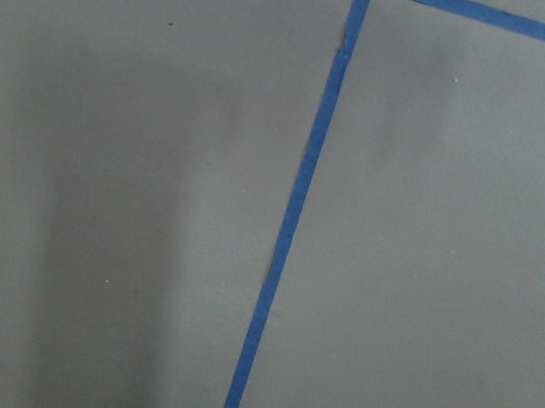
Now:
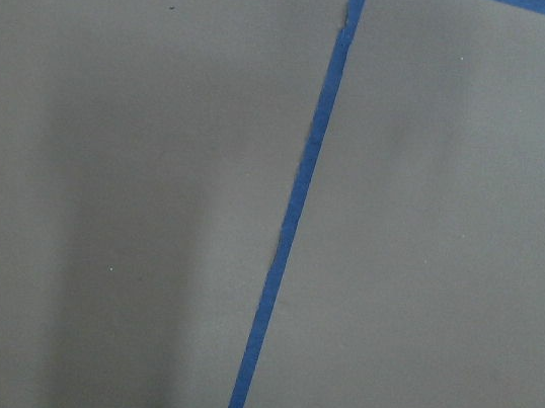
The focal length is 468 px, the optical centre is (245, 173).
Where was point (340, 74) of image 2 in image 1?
[337, 93]
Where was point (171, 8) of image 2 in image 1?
[171, 24]
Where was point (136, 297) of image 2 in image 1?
[132, 308]
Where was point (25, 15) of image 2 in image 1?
[22, 27]
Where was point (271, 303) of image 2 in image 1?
[266, 315]
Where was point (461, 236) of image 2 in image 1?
[451, 252]
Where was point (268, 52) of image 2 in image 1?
[267, 69]
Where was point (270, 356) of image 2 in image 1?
[264, 367]
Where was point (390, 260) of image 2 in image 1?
[382, 275]
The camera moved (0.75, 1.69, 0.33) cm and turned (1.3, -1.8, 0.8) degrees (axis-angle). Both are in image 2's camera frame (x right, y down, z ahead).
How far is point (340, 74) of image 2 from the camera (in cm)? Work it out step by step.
Same point in image 1: (337, 93)
Lens distortion: small
With the camera's turn undone = (337, 93) rotated by (-1.3, 1.8, -0.8) degrees = (351, 102)
Disparity in y = 102 − 74 = 28 px
Pixels from centre = 102 − 173 = -71 px
Depth = (focal length × move down − pixels from centre × move ahead) ÷ disparity = (468 × 1.69 − (-71) × 0.33) ÷ 28 = (790.92 − (-23.43)) ÷ 28 = 814.35 ÷ 28 = 29.1 cm
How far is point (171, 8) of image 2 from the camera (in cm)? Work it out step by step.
Same point in image 1: (171, 24)
Lens distortion: small
With the camera's turn undone = (171, 24) rotated by (-1.3, 1.8, -0.8) degrees = (184, 37)
Disparity in y = 37 − 8 = 29 px
Pixels from centre = 37 − 173 = -136 px
Depth = (focal length × move down − pixels from centre × move ahead) ÷ disparity = (468 × 1.69 − (-136) × 0.33) ÷ 29 = (790.92 − (-44.88)) ÷ 29 = 835.8 ÷ 29 = 28.8 cm
